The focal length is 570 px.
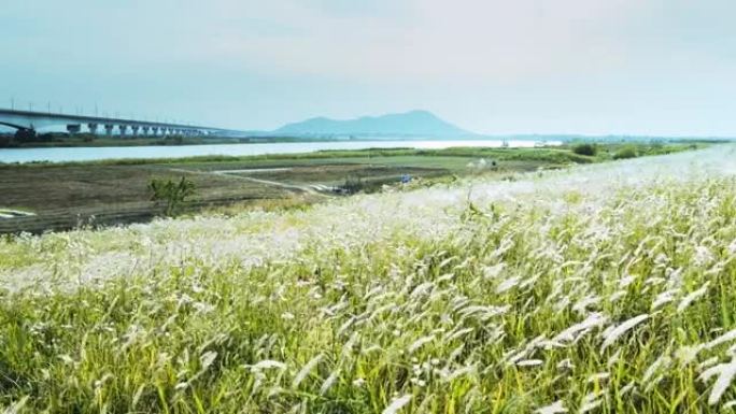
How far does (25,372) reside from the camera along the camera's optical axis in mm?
4113

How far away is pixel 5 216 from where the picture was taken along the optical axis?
45.7 m

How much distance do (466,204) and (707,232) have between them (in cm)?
458

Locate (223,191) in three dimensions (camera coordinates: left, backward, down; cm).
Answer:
(1676, -6575, -174)

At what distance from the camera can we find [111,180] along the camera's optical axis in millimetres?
74938

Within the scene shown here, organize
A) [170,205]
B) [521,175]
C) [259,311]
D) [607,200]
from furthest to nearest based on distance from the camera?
1. [170,205]
2. [521,175]
3. [607,200]
4. [259,311]

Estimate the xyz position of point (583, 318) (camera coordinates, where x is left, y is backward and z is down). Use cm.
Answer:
(-138, -364, 72)

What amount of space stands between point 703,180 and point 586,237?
648cm

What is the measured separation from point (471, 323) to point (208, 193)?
63923 mm

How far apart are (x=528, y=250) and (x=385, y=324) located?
7.81 ft

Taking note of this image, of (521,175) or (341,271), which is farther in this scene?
(521,175)

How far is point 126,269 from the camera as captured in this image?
6.64 meters

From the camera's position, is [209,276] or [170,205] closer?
[209,276]

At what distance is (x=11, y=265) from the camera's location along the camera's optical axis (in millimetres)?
12758

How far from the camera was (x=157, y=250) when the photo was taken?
28.8 ft

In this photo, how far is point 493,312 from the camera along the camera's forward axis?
3.21 m

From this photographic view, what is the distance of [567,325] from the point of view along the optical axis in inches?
144

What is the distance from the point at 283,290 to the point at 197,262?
2.41m

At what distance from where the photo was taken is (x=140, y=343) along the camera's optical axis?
3947 millimetres

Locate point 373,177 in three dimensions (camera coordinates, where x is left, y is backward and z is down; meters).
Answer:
(-0.79, -75.62, -3.87)

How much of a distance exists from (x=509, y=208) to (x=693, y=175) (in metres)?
5.47

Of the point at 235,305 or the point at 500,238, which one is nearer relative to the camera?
the point at 235,305

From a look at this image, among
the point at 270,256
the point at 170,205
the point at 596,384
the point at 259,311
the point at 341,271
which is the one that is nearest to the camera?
the point at 596,384
